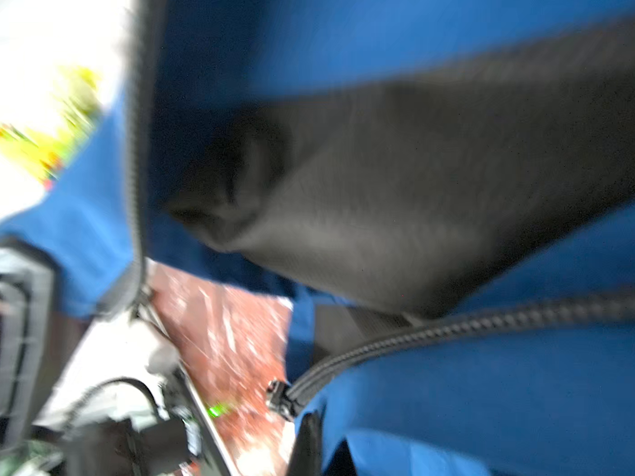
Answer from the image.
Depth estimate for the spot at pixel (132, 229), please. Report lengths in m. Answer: About 0.091 m.
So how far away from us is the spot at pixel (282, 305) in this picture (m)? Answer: Looks like 0.299 m.
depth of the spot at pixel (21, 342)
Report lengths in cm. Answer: Around 9.9 cm.
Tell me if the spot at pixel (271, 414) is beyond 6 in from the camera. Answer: Yes.
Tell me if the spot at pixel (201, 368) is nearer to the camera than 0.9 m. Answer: Yes.
